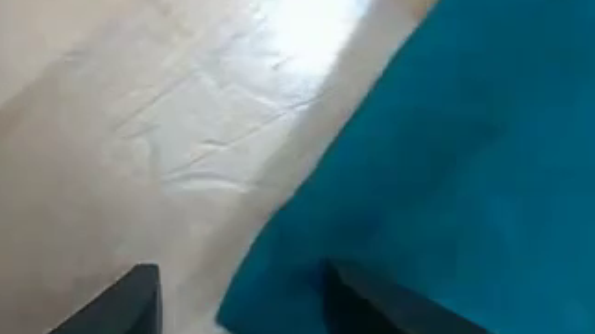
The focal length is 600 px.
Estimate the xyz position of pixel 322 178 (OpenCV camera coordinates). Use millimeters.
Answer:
(4, 2, 118)

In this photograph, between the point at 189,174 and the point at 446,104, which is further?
the point at 446,104

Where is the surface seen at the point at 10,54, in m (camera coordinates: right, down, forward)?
(-0.046, -0.018, 0.090)

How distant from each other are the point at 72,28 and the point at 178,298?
5.1cm

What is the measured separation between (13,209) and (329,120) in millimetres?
61

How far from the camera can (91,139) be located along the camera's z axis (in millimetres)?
97

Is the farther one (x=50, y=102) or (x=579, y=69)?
(x=579, y=69)

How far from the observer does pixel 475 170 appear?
0.134 meters

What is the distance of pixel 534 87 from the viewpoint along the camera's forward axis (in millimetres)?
139

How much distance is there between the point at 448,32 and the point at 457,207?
3.6cm

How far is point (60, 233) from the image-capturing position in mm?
96

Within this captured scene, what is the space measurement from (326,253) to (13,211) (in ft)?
0.193

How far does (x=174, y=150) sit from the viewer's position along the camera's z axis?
4.11 inches

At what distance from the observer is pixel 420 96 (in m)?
0.126

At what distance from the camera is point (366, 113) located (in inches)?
4.79

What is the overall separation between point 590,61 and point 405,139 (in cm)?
5.1

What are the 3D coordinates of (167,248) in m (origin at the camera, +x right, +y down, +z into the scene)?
(-0.024, 0.015, 0.105)

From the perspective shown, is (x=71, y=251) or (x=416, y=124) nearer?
(x=71, y=251)

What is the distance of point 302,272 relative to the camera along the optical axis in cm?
11.7

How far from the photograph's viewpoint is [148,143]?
0.335ft
